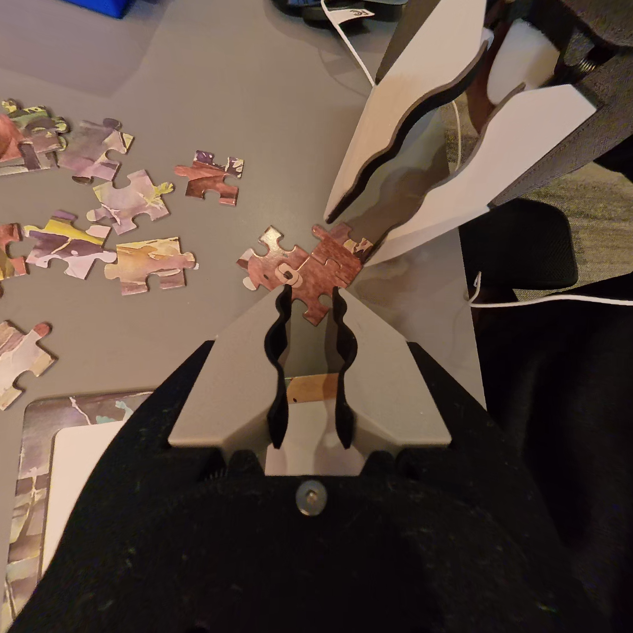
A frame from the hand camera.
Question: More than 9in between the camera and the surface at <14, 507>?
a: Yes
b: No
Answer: b

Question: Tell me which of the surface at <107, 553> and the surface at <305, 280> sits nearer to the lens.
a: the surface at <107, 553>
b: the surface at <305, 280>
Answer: a

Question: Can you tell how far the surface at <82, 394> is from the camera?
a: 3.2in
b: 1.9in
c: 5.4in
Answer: c

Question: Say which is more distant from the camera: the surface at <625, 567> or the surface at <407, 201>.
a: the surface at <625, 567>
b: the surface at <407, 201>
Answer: b

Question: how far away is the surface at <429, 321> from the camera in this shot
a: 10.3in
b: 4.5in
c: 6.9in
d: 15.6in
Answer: c

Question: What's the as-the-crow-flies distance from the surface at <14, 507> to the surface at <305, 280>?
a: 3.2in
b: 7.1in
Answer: b

